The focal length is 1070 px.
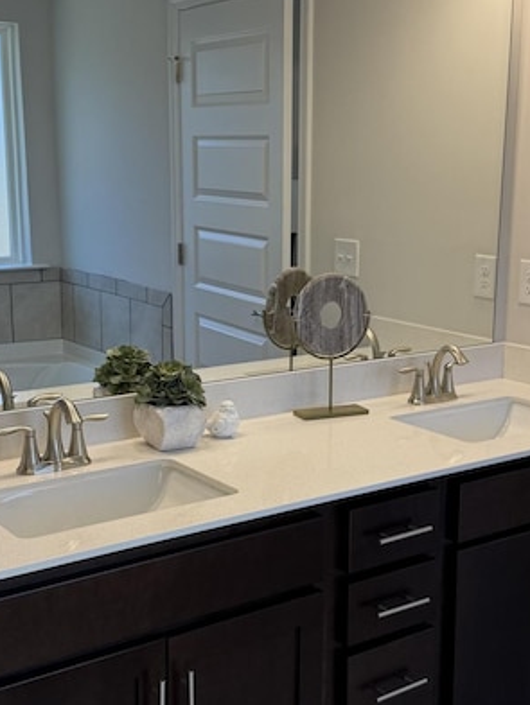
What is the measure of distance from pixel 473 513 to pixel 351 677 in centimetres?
43

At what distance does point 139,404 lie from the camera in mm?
2329

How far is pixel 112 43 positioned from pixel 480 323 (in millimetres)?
1300

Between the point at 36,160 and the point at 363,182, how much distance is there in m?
0.85

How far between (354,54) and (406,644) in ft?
4.67

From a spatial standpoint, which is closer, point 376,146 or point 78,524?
point 78,524

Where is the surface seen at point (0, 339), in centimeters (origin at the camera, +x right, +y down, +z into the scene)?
(-55, -3, 225)

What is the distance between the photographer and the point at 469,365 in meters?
2.98

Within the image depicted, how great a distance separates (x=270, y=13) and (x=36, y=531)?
1309mm

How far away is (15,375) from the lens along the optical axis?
7.45ft

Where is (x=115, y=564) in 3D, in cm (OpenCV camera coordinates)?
(-25, 35, 177)

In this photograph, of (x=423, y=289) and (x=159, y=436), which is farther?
(x=423, y=289)

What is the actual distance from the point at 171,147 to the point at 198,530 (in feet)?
3.32

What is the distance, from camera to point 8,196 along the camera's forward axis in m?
2.25

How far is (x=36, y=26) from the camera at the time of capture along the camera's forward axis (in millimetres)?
2233

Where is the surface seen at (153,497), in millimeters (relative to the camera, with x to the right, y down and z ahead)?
(-232, 302, 2224)

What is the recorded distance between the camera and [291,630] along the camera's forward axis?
2.02 m

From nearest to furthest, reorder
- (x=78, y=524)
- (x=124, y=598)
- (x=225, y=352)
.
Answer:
(x=124, y=598) < (x=78, y=524) < (x=225, y=352)

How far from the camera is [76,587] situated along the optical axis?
1725mm

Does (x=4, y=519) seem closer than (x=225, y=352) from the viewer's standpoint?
Yes

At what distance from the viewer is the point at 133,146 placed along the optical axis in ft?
7.92

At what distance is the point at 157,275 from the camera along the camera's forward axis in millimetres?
2457

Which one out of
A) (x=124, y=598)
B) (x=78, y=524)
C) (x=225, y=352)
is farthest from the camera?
(x=225, y=352)
